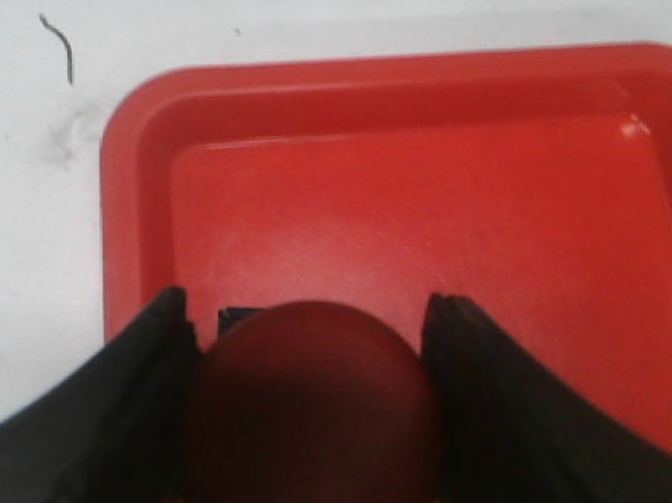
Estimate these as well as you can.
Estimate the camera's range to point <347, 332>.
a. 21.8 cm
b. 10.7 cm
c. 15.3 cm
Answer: b
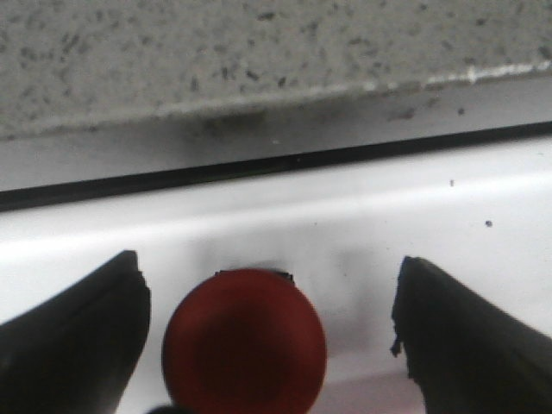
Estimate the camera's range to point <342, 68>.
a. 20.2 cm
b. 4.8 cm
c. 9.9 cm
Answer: c
